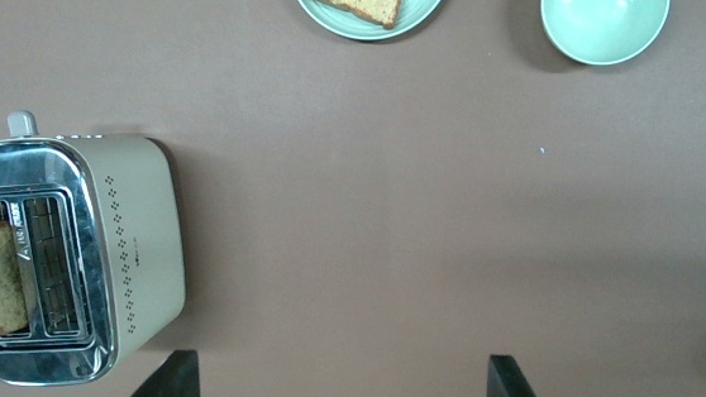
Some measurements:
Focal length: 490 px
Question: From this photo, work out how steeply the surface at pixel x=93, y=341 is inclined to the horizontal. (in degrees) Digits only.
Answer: 4

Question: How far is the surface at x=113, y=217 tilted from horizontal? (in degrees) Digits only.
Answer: 87

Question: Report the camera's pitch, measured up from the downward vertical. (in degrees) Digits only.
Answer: 10

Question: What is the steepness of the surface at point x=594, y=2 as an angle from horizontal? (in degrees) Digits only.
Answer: 3

